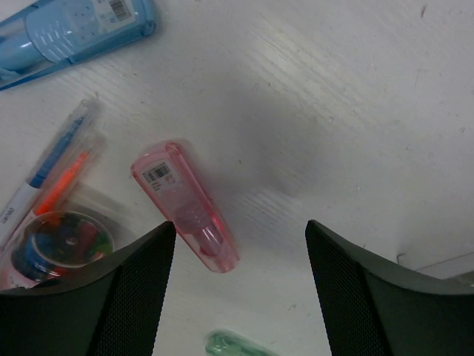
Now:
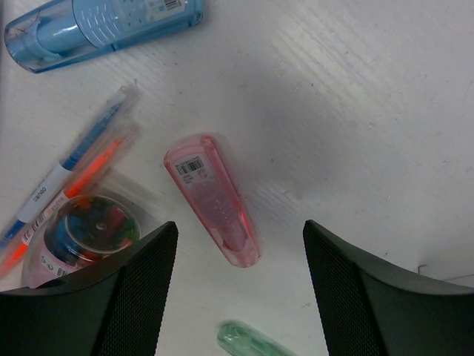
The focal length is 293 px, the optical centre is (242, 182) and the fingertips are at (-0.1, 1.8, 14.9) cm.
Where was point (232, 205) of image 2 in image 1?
[204, 209]
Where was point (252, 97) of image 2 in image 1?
[212, 101]
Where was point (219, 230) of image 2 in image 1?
[194, 235]
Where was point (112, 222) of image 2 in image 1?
[83, 237]
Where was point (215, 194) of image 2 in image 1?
[185, 199]
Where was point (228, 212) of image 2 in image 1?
[200, 216]
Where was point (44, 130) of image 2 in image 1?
[8, 149]
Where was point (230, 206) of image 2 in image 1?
[202, 210]
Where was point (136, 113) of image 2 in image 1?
[100, 125]
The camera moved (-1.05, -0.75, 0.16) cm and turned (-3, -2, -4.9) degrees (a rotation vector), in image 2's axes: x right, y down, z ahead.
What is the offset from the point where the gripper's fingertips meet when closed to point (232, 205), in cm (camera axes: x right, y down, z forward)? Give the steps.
In image 1: (204, 209)
Lens distortion: small
Corrected for the turn = (204, 209) rotated by (3, 2, 4.9) degrees = (213, 191)
Shift in x = 213 - 232 = -19 px
Pixels from centre = 213 - 242 = -29 px
Depth = (focal length * move right - pixels from centre * move ahead) / shift = (293 * (-1.05) - (-29) * 0.16) / (-19) = (-307.65 - (-4.64)) / (-19) = -303.01 / (-19) = 15.9 cm
Right of the camera = (x - centre x) * depth / focal length = (232 - 242) * 15.9 / 293 = -0.5 cm
Down from the camera = (y - centre y) * depth / focal length = (205 - 182) * 15.9 / 293 = 1.2 cm
From the fingertips = (right, down, depth) - fingertips = (-0.5, 1.2, 15.9) - (-0.1, 1.8, 14.9) = (-0.4, -0.6, 1.0) cm
Between the fingers? maybe
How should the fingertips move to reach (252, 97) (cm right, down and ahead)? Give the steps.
In image 1: (212, 101)
Lens distortion: small
Corrected for the turn = (212, 101) rotated by (3, 2, 4.9) degrees = (230, 83)
Shift in x = 230 - 252 = -22 px
Pixels from centre = 230 - 242 = -12 px
Depth = (focal length * move right - pixels from centre * move ahead) / shift = (293 * (-1.05) - (-12) * 0.16) / (-22) = (-307.65 - (-1.92)) / (-22) = -305.73 / (-22) = 13.9 cm
Right of the camera = (x - centre x) * depth / focal length = (252 - 242) * 13.9 / 293 = 0.5 cm
Down from the camera = (y - centre y) * depth / focal length = (97 - 182) * 13.9 / 293 = -4.0 cm
From the fingertips = (right, down, depth) - fingertips = (0.5, -4.0, 13.9) - (-0.1, 1.8, 14.9) = (0.6, -5.8, -1.0) cm
Between the fingers? no
